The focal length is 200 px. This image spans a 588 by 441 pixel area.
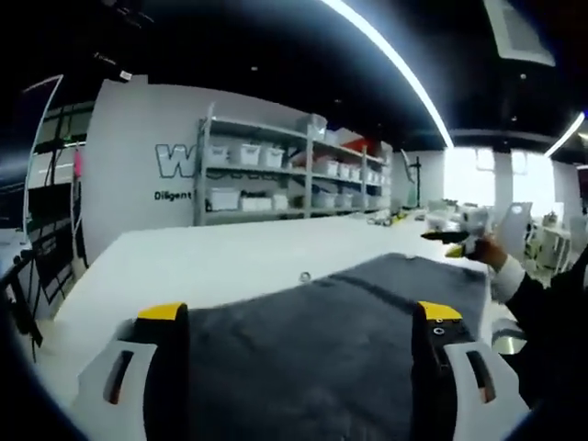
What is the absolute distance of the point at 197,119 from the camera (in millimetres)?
2300

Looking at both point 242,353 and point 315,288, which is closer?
point 242,353

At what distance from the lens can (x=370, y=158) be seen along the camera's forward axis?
4058 mm

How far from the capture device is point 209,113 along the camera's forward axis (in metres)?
1.82

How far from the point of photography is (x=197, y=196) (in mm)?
2442

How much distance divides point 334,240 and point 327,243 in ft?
0.19

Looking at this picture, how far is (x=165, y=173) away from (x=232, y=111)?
140.5 centimetres

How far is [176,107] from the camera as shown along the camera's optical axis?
2051 mm

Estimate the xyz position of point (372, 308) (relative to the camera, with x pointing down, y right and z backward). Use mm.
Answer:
(146, 124, -278)

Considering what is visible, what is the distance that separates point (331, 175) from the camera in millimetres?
3239

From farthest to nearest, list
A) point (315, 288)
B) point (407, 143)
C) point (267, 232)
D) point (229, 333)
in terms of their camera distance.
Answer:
point (407, 143) → point (267, 232) → point (315, 288) → point (229, 333)

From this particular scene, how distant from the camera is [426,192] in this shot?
500.6 cm

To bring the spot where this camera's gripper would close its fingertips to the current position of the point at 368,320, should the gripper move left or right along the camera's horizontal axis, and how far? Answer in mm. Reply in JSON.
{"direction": "right", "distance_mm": 109}

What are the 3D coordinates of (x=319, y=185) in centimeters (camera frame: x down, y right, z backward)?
(-71.3, 46.6, -399.7)

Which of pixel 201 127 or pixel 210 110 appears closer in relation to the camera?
pixel 210 110

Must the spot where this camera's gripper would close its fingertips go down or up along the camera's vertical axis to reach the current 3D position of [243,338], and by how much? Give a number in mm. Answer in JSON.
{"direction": "down", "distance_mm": 96}

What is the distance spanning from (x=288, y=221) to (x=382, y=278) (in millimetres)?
915

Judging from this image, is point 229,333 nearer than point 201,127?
Yes

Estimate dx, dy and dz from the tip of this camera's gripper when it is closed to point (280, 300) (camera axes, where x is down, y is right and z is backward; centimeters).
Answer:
(8.6, -2.5, -18.2)

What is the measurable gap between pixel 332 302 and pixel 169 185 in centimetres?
267.8

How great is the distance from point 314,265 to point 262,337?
0.30 metres

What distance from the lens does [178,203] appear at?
2320mm

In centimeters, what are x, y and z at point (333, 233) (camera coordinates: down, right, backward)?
(6.9, 17.7, -91.8)

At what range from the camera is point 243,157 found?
2182 millimetres

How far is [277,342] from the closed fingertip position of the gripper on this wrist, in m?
0.13

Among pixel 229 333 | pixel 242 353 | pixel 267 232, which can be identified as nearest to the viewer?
pixel 242 353

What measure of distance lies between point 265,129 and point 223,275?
240.2 centimetres
